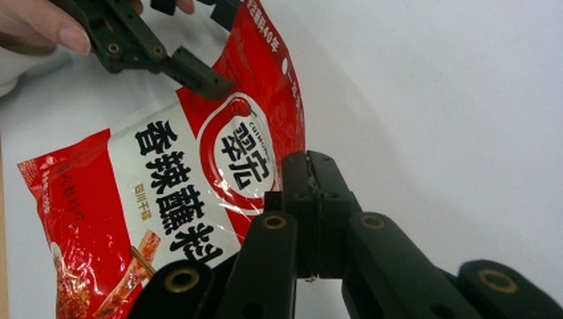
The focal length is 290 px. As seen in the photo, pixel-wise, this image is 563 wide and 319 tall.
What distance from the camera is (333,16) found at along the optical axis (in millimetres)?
227

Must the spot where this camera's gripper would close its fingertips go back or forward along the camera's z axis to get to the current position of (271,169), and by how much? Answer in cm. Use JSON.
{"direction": "forward", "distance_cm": 6.6}

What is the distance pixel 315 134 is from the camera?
192 mm

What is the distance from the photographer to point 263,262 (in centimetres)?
5.8

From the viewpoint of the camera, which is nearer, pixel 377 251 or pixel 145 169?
pixel 377 251

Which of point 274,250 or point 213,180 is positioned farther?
point 213,180

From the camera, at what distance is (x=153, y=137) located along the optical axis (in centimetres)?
20.4

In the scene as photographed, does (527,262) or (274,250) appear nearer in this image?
(274,250)

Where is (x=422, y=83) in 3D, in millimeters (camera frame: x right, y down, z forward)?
(94, -50, 190)

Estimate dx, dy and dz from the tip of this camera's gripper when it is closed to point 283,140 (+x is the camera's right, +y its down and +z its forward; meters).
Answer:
(-0.007, -0.017, 0.052)

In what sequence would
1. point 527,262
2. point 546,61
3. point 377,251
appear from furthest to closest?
point 546,61 → point 527,262 → point 377,251

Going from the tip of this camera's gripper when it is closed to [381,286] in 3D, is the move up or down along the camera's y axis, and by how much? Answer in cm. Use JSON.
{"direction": "down", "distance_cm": 1.7}

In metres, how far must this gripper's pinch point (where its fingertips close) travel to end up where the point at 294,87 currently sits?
0.057

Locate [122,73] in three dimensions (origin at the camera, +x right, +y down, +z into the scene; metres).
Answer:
(-0.136, -0.074, 0.248)

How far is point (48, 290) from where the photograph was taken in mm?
187

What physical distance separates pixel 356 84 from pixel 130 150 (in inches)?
6.44

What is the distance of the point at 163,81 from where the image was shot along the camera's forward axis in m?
0.235

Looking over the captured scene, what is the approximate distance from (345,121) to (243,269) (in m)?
0.151

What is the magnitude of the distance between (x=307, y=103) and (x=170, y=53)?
0.433 feet

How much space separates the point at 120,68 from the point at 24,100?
0.552 ft

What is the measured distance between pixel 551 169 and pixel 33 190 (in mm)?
333

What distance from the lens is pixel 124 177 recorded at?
192mm

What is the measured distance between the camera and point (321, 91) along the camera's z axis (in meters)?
0.204

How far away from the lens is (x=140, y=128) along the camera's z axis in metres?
0.208

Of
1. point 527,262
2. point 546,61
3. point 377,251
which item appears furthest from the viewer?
point 546,61

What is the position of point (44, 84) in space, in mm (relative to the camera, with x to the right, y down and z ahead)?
(-217, -69, 263)

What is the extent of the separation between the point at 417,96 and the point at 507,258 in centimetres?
10.4
